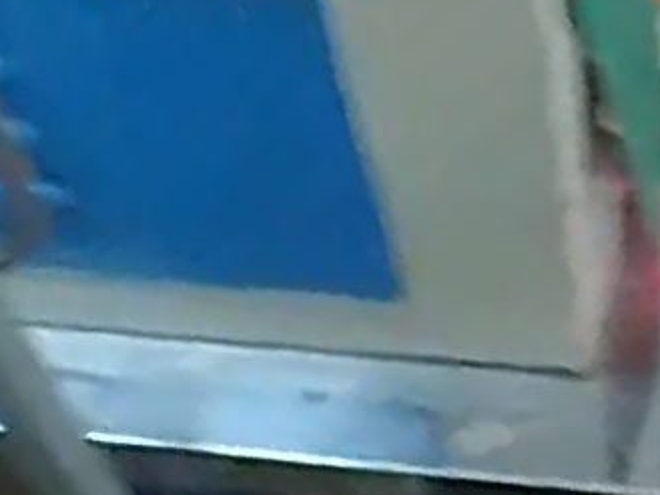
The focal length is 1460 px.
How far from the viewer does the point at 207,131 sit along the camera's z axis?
2.520 feet

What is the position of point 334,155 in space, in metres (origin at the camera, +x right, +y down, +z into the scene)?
(0.003, -0.048, 0.767)

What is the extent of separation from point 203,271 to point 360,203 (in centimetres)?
10.9

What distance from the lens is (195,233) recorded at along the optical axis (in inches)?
32.40

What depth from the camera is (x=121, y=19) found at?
71.0 cm

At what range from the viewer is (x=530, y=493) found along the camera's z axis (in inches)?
32.14

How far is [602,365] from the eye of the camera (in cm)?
84.1

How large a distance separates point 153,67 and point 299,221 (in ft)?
0.408

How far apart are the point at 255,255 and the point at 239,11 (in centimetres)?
17.5

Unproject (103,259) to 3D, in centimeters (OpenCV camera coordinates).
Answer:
(-12.6, 0.7, 84.5)

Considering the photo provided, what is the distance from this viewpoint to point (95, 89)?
29.53 inches

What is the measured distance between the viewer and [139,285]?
0.857 meters

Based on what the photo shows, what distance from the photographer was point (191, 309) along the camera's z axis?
2.835 feet

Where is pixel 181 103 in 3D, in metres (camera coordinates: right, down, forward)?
(-0.073, -0.072, 0.753)

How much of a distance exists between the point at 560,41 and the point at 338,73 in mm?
113

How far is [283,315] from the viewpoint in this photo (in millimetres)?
861
